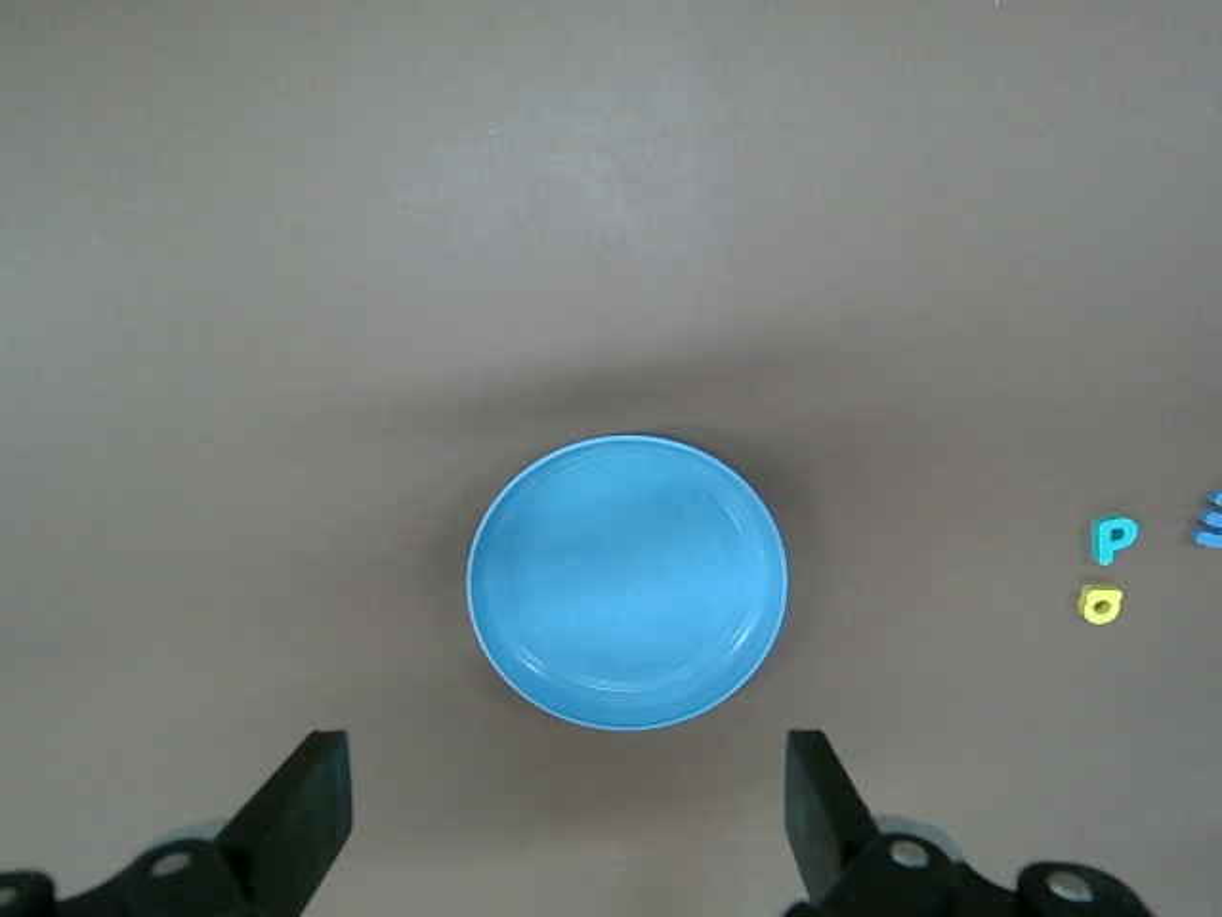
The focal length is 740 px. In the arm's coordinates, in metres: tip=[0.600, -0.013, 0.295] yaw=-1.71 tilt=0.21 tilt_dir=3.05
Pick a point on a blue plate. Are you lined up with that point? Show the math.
Blue plate: pixel (631, 581)
Going straight down, the gripper lands at: (593, 425)
Offset right in the picture ≈ 0.021 m
Offset up in the picture ≈ -0.101 m
Picture right, in the arm's axes = (cos(yaw), sin(yaw)) = (cos(-1.71), sin(-1.71)) = (-0.139, -0.990)
Picture up, in the arm's axes = (-sin(yaw), cos(yaw)) = (0.990, -0.139)
Move = offset right × picture right + offset up × picture up = 0.021 × (-0.139, -0.990) + (-0.101) × (0.990, -0.139) = (-0.103, -0.007) m
Target = tip + move = (0.600, -0.013) + (-0.103, -0.007) = (0.497, -0.020) m
Distance to move = √((-0.103)² + (-0.007)²) = 0.103 m
Lined up (within 0.02 m)? 0.103 ≥ 0.02, so no
